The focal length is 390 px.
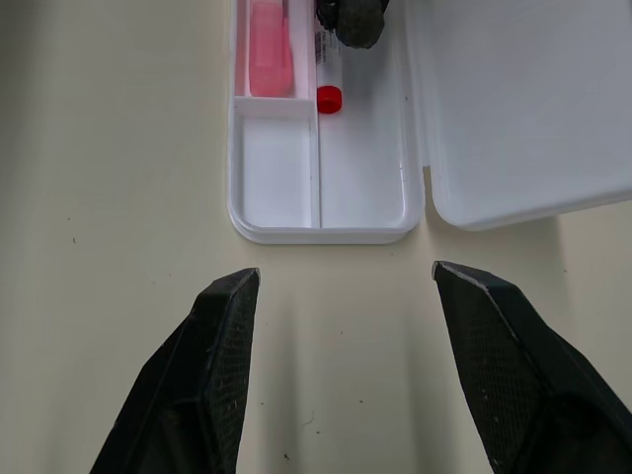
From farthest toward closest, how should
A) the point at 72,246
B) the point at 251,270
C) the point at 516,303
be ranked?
the point at 72,246, the point at 251,270, the point at 516,303

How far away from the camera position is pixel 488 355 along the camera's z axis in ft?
0.242

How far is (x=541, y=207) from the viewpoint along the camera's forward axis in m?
0.136

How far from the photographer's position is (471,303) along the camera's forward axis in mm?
81

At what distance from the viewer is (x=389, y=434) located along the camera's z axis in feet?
0.518

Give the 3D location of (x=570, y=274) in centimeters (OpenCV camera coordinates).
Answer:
(12.4, 1.8, 18.4)

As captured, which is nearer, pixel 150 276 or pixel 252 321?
pixel 252 321

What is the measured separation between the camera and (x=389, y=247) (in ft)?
0.574

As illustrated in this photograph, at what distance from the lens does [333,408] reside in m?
0.157

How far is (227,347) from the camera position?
72 millimetres

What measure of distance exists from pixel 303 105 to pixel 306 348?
108mm

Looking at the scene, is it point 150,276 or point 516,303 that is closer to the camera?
point 516,303

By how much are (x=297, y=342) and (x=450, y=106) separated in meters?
0.125

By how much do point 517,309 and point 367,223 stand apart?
10.7 cm

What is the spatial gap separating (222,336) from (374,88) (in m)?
0.156

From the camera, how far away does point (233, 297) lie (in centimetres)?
7.9

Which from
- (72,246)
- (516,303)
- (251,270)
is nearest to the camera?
(516,303)

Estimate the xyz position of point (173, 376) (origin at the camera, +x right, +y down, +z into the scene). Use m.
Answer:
(-0.022, 0.023, 0.063)

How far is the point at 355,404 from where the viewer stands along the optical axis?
15.9 centimetres

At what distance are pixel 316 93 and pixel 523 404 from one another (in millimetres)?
156

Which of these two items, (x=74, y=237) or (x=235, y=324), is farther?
(x=74, y=237)

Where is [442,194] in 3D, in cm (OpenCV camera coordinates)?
(5.9, -1.9, 17.3)

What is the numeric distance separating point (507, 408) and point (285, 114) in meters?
0.150
